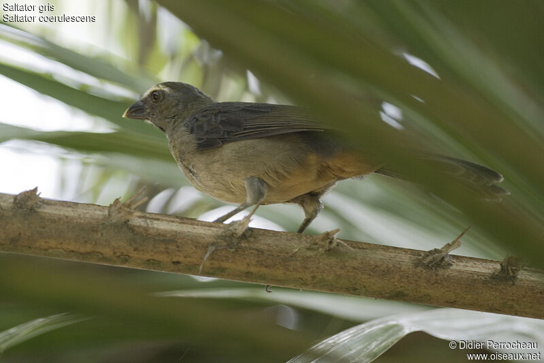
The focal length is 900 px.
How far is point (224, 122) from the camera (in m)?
0.50
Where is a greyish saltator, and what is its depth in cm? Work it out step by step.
Pixel: (270, 150)
Endpoints: (126, 114), (506, 193)
Apparent size = √((506 − 126)² + (193 − 114)²) = 388 px
Physical size ≈ 20.5 cm
Depth = focal length × physical size / apparent size = 900 × 20.5 / 388 = 47.6 cm
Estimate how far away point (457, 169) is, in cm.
40.2
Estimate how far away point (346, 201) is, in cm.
49.0
